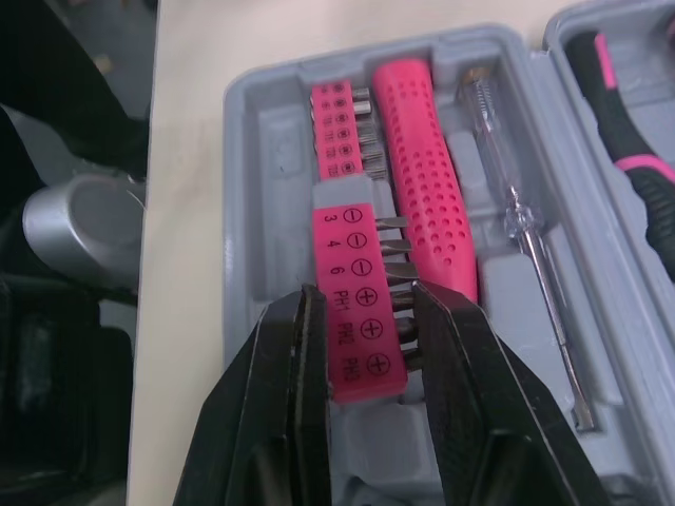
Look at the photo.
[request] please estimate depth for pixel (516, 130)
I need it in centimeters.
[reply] 15.0 cm or so.
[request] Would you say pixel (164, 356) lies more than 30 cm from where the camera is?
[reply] no
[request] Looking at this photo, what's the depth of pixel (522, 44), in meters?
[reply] Close to 0.155 m.
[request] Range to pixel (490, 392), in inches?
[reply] 2.4 in or so.
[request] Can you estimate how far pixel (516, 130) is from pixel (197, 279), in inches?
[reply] Roughly 5.2 in in a straight line.
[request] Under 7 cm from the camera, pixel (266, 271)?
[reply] no
